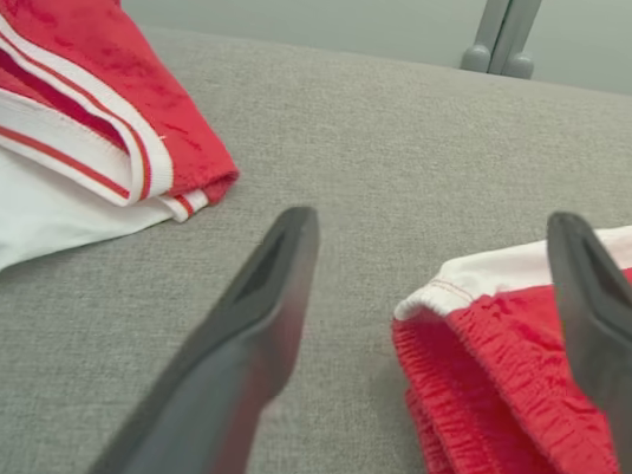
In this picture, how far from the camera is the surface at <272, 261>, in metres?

~0.093 metres

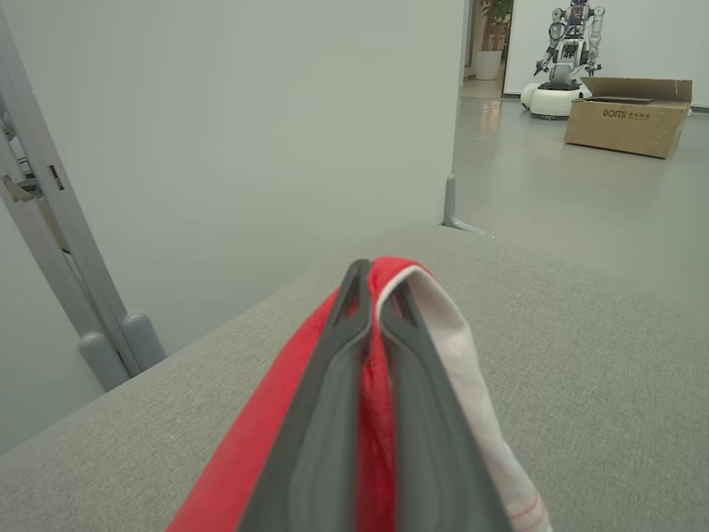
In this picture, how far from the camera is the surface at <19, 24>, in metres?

~0.404 metres

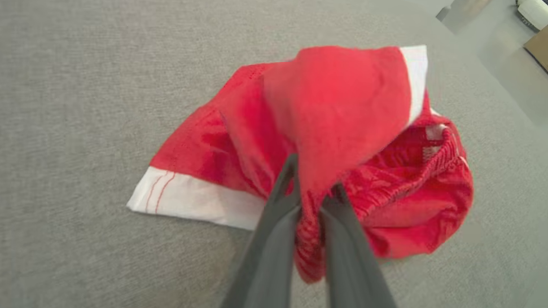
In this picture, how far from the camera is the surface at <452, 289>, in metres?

~0.210 metres

